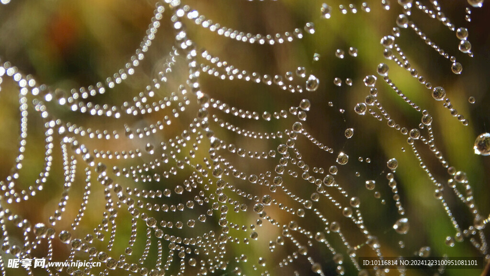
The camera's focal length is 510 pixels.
Prompt: What is the longest dimension of the chain of water beads located at x=242, y=34?
Response: 2.2 centimetres

